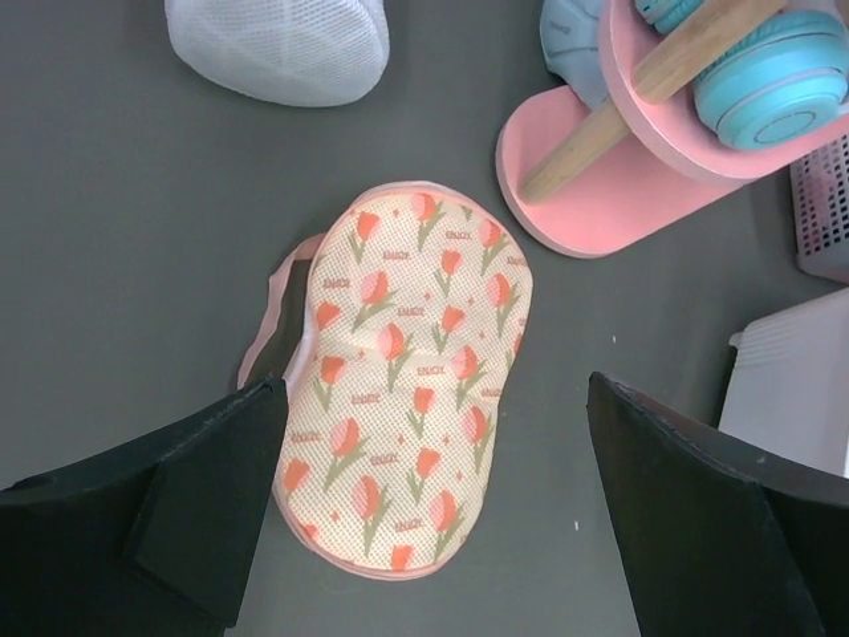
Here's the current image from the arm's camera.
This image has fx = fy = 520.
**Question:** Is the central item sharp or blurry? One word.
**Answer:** Sharp

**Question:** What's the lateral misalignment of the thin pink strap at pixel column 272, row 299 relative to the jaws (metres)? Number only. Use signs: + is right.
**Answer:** -0.133

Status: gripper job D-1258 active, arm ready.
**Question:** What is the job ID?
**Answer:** D-1258

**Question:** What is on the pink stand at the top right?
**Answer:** It is a pair of light blue headphones.

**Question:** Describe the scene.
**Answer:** A padded-looking item with a tulip print and pink trim lies on a dark grey surface between two black gripper jaws. A white mesh item is at the top, and a pink stand with a wooden post holds light blue headphones at the top right. Pale containers sit along the right edge.

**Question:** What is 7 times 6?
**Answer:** It is 42.

